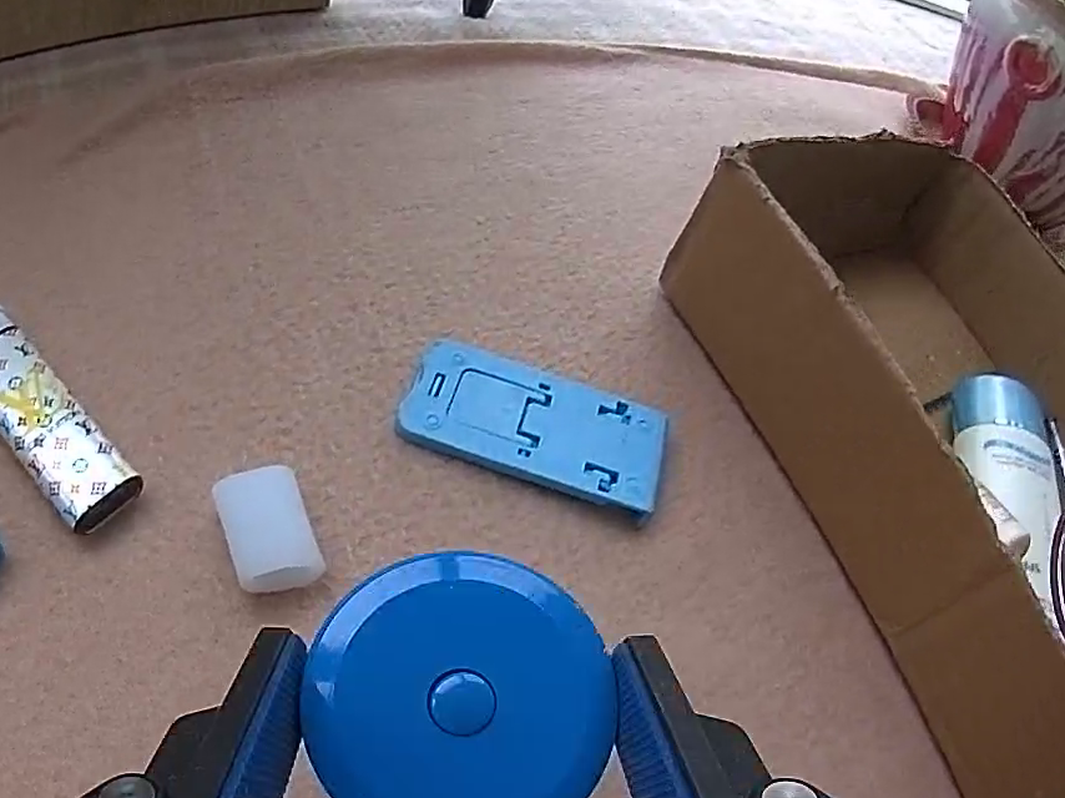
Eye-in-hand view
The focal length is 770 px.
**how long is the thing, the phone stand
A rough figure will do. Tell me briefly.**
It measures roughly 7 centimeters.

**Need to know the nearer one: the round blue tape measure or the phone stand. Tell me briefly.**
The round blue tape measure, by the look of it.

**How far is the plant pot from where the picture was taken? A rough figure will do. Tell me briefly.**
Depth: 29 centimeters.

